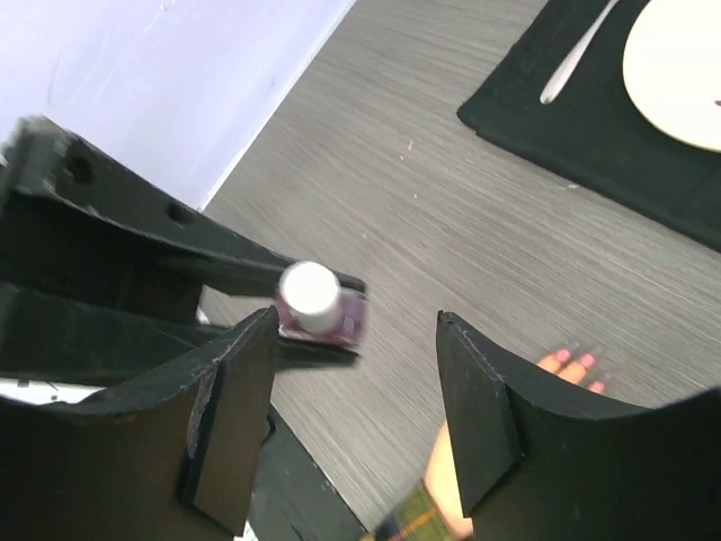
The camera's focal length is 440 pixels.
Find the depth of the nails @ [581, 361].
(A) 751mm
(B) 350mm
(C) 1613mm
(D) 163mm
(B) 350mm
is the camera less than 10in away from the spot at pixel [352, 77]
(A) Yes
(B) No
(B) No
